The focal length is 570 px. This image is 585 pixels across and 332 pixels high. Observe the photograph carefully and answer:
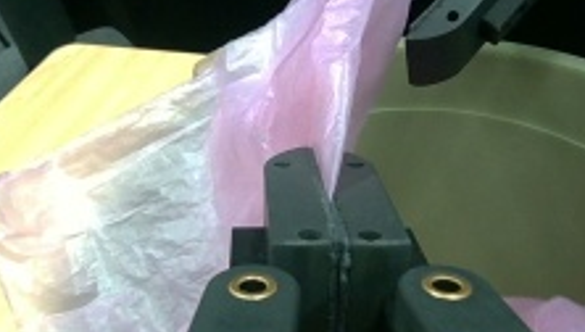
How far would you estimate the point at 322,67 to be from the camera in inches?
4.36

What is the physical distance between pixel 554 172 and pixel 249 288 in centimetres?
19.8

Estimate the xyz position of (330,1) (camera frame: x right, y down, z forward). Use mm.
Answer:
(8, -33, 118)

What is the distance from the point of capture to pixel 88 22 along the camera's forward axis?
60.82 inches

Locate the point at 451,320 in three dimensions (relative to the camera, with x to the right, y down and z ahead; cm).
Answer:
(1.9, 1.8, 6.7)

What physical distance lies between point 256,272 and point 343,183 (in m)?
0.031

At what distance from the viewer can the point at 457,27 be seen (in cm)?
15.1

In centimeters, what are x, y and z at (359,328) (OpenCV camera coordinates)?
(1.0, 2.4, 8.4)

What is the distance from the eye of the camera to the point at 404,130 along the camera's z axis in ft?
0.861

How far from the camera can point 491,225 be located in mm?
263

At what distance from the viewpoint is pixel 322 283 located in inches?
3.24

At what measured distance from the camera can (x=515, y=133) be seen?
0.243 meters

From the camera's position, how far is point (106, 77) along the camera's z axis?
62.0 centimetres

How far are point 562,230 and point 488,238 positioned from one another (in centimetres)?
3.2

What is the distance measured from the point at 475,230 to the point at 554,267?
0.119ft

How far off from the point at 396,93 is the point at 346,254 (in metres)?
0.183

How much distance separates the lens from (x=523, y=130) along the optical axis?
24.0 cm
